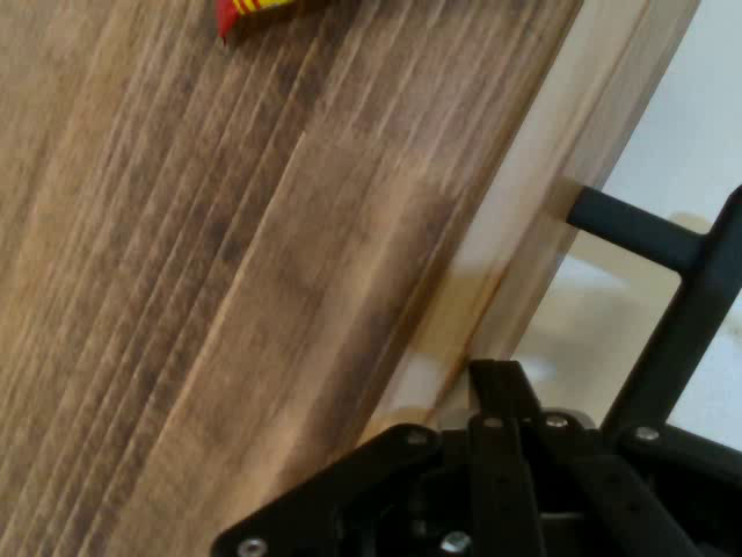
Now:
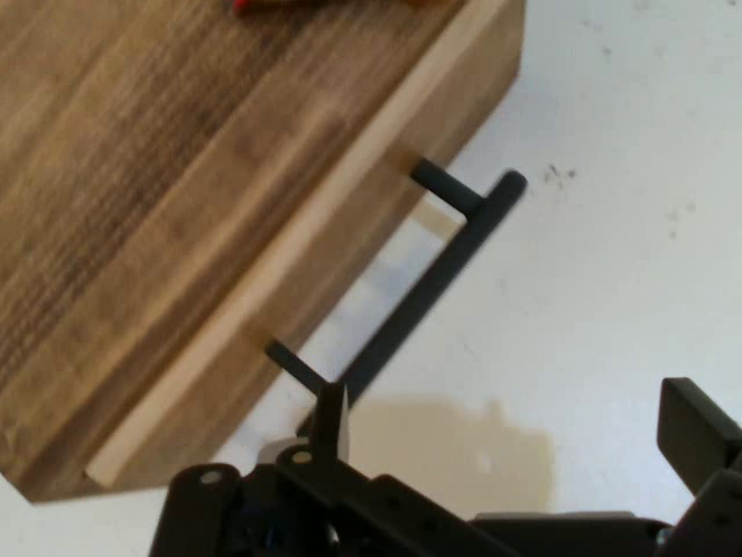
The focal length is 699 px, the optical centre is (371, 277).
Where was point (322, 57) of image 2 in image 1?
[388, 84]
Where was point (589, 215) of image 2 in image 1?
out of view
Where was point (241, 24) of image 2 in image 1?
[241, 56]
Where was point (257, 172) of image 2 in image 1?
[321, 314]
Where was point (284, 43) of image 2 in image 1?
[318, 74]
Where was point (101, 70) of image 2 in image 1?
[53, 180]
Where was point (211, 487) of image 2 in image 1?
on the gripper
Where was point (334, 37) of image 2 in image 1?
[401, 42]
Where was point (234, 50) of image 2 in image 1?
[240, 105]
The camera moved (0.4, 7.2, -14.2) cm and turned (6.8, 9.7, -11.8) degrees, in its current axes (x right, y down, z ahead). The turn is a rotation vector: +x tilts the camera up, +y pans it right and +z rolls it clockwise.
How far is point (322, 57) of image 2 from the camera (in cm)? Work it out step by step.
Same point in image 1: (388, 84)
Lens distortion: small
With the camera's turn undone = (388, 84) rotated by (-6.8, -9.7, 11.8) degrees = (301, 165)
Shift in y = 165 - 57 = 108 px
Pixels from centre = 165 - 277 = -112 px
Depth = (focal length * move down - pixels from centre * move ahead) / shift = (699 * 7.2 - (-112) * (-14.2)) / 108 = (5032.8 - 1590.4) / 108 = 3442.4 / 108 = 31.9 cm
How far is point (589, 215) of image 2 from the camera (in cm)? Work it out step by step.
Same point in image 1: out of view, so can't triangulate
Depth ~ 42.2 cm
